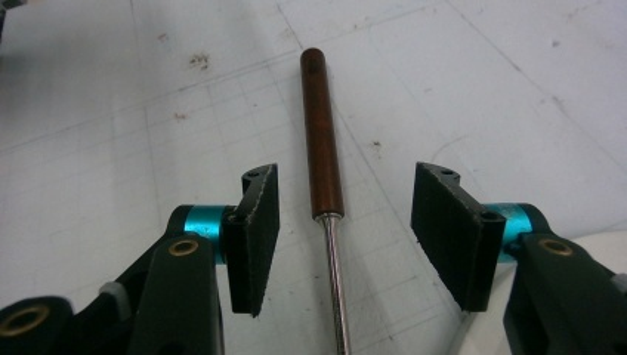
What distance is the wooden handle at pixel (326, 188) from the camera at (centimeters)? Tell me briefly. About 17 cm.
